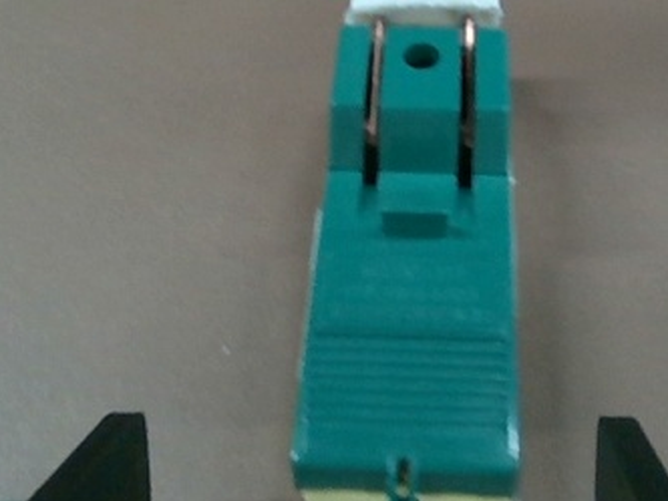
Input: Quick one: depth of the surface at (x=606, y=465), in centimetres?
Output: 14.1 cm.
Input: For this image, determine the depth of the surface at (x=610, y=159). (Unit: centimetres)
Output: 21.8 cm.
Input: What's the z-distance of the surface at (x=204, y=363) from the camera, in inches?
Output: 7.7 in.
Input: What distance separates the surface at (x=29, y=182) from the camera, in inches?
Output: 9.1 in.
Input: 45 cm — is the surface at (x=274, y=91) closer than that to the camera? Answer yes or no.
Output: Yes.
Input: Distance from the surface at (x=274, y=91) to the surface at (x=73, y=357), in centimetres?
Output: 9.7 cm.
